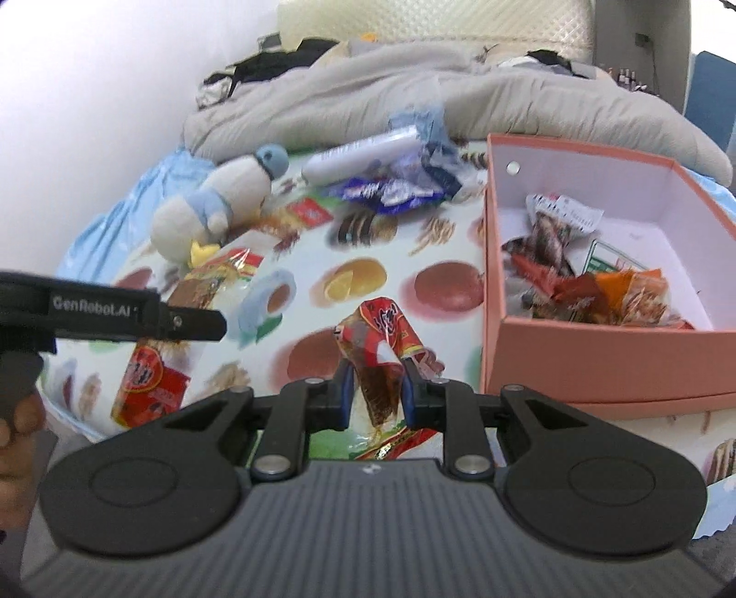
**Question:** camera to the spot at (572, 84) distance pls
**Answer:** 0.68 m

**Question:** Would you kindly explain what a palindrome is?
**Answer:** A palindrome is a word or phrase that reads the same forwards and backwards, such as "level".

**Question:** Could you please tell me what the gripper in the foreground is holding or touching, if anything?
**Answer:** The gripper appears to be holding a shiny red and gold packet between its jaws.

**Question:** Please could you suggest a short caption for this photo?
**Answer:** Gripper sorting packets beside an open box

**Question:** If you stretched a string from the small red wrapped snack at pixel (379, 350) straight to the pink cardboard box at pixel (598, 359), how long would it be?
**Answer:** 0.15 m

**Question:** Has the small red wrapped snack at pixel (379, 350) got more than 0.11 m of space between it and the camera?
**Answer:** yes

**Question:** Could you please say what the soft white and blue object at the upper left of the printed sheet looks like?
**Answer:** A stuffed toy

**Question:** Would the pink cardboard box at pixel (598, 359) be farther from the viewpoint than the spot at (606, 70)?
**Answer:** no

